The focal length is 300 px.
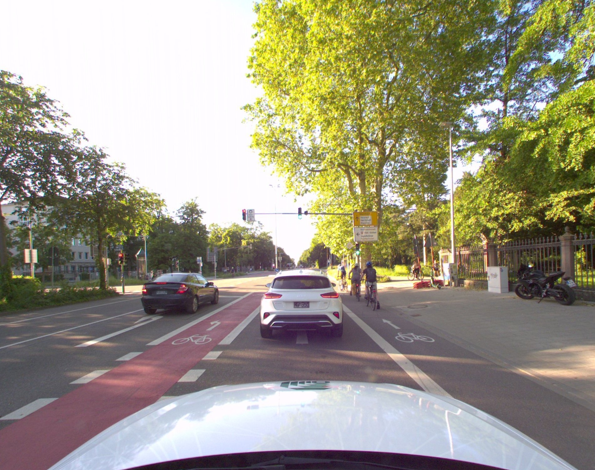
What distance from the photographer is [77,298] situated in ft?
57.3

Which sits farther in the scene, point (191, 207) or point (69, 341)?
point (191, 207)

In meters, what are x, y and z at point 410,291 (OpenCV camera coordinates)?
(5.92, 2.91, 15.53)

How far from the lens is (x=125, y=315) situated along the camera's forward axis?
1028 cm

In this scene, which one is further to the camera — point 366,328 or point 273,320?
point 366,328

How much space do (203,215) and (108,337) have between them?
63644 mm

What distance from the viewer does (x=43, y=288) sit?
16.9 m

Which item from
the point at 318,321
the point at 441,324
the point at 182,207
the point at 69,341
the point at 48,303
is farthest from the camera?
the point at 182,207

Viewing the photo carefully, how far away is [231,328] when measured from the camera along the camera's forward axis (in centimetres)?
750

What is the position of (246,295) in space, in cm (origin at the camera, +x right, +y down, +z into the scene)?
(-281, 336, 1668)

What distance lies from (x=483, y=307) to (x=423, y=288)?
23.8 ft

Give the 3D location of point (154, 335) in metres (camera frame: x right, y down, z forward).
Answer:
(-3.36, 2.34, 6.96)

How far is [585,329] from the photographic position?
19.0 ft

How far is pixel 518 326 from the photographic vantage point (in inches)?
260

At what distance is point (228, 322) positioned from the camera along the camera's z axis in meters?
8.37

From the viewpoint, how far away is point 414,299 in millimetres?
12313

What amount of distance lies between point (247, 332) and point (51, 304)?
47.0ft

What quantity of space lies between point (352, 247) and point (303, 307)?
737 inches

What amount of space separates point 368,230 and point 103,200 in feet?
57.3

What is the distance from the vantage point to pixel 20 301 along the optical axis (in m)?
14.1

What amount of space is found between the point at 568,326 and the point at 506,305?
9.29 ft

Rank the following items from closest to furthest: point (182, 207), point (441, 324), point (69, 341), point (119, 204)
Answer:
point (69, 341), point (441, 324), point (119, 204), point (182, 207)

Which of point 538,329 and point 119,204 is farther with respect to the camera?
point 119,204
